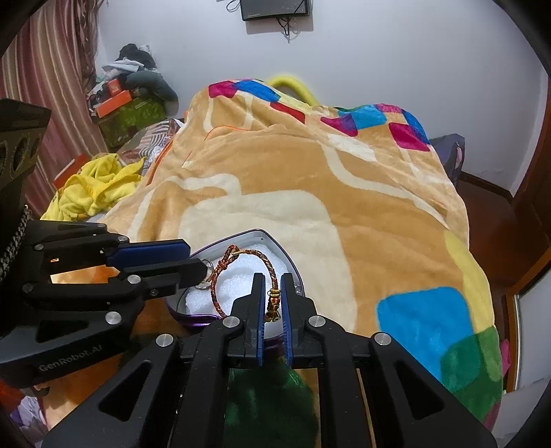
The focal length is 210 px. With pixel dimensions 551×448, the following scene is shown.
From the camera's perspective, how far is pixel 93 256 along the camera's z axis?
0.326 ft

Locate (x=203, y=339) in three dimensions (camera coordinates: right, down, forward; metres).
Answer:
(-0.024, 0.041, 0.067)

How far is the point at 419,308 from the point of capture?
136 mm

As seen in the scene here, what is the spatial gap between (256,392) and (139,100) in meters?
1.769

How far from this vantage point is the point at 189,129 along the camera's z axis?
1.702 ft

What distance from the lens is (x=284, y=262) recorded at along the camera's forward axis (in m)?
0.160

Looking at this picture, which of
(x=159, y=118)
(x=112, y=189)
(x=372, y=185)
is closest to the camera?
(x=372, y=185)

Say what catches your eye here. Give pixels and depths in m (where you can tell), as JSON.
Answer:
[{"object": "red braided bracelet", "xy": [265, 258]}, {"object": "dark screen", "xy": [275, 8]}, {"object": "purple heart-shaped tin", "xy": [293, 265], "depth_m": 0.152}]

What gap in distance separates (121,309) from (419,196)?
447 millimetres

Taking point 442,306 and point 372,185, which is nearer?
point 442,306

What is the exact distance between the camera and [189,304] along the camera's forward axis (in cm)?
14.0

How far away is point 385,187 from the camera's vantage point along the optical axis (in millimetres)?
235

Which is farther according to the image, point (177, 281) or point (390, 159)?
point (390, 159)

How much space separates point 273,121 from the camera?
18.24 inches

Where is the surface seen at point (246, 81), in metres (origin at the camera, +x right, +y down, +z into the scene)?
(-0.072, -0.483, 0.579)

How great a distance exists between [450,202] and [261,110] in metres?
0.486

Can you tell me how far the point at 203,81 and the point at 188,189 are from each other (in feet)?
4.756

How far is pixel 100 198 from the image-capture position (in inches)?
17.13
